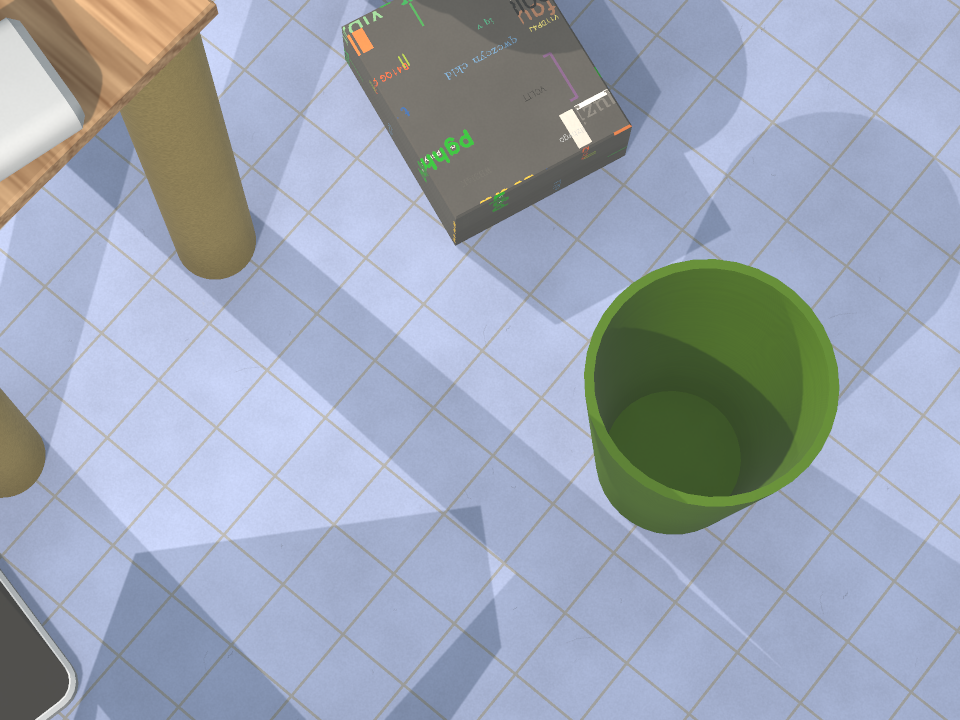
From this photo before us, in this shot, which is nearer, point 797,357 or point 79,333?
point 797,357

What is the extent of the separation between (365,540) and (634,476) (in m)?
0.141

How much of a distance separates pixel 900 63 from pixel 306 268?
0.775 ft

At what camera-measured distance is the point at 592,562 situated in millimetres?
722

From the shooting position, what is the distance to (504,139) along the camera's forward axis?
2.391 ft

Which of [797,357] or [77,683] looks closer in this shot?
[797,357]

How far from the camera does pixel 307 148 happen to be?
76.0cm

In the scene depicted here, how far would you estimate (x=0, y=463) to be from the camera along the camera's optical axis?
2.236 feet

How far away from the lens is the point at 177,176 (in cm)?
64.1

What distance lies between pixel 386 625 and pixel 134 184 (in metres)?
0.187

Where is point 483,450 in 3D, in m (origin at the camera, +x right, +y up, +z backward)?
(0.001, -0.032, -0.731)

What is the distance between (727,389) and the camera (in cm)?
71.4

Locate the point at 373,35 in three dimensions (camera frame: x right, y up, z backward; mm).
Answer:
(-38, 117, -738)

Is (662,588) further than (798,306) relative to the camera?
Yes

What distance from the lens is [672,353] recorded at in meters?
0.699

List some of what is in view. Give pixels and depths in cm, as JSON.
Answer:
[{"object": "box", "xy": [485, 103], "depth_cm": 73.2}]

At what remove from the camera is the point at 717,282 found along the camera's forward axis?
0.641 m
